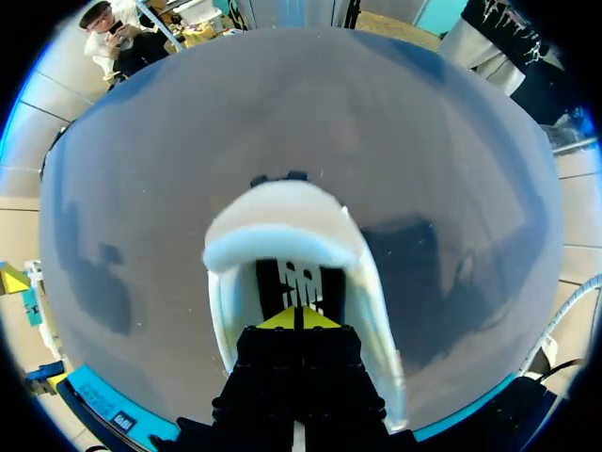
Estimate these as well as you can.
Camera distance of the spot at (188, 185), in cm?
around 17.0 centimeters
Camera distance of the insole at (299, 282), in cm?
around 12.3 centimeters
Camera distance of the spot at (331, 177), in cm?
around 16.7 centimeters
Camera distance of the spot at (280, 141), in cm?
around 16.8 centimeters
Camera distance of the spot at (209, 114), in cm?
around 16.9 centimeters
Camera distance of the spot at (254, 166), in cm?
around 16.8 centimeters
